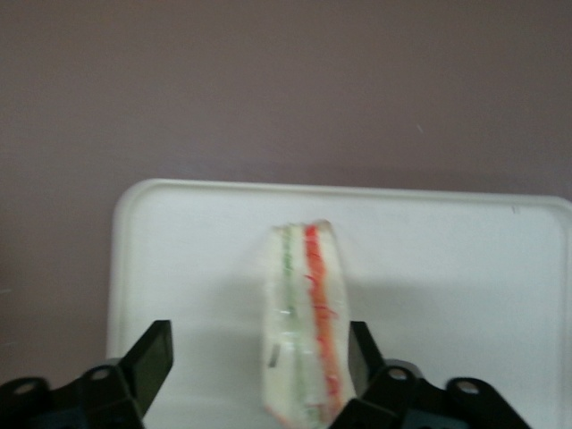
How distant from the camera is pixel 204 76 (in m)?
0.288

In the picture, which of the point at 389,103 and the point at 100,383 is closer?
the point at 100,383

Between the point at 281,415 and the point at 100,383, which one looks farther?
the point at 281,415

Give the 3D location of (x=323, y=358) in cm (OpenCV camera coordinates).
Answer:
(2.6, 10.5, 25.9)

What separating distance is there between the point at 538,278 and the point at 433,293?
8.7cm

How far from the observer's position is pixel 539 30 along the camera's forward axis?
0.946 feet

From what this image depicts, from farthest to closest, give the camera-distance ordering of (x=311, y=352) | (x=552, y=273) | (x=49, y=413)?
(x=552, y=273) > (x=311, y=352) > (x=49, y=413)

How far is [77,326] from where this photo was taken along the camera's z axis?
0.924ft

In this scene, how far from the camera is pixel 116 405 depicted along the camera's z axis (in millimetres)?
88

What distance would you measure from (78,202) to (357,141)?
9.30 inches

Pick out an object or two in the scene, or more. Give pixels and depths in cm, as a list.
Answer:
- cream tray (197,269): 27.9 cm
- sandwich (304,332): 26.0 cm

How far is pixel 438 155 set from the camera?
0.285m

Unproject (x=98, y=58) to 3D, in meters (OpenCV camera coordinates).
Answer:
(-0.159, -0.134, 0.288)

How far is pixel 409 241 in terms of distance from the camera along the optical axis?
28.1cm

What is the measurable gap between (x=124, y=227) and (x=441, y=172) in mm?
263

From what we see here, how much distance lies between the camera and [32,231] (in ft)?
0.931

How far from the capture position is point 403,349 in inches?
10.94

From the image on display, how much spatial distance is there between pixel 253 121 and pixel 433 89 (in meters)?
0.152
